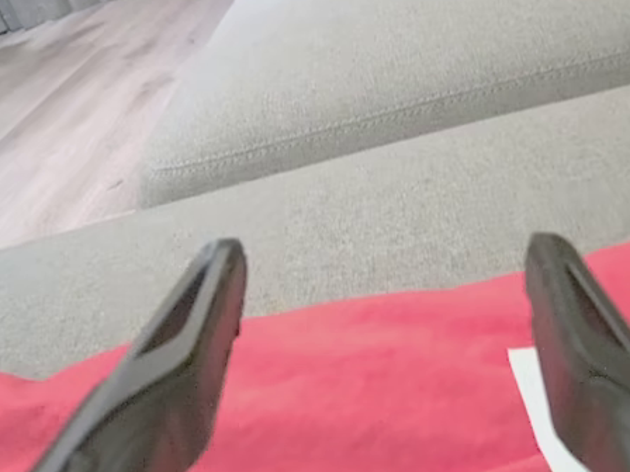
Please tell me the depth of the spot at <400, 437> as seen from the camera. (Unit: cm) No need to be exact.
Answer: 19 cm
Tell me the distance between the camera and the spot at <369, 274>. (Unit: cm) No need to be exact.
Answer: 29 cm
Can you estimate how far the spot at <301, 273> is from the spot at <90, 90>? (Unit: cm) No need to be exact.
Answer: 213 cm
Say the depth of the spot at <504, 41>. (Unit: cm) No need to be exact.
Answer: 56 cm
